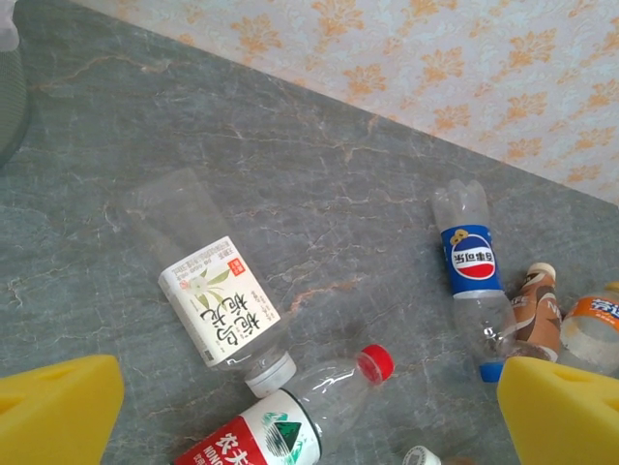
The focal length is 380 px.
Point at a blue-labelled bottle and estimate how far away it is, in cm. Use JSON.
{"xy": [482, 307], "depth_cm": 40.2}
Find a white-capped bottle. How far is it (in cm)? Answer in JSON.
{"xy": [218, 294], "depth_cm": 29.0}
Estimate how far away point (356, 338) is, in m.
0.38
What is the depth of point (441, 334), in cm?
42.9
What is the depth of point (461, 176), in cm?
54.9
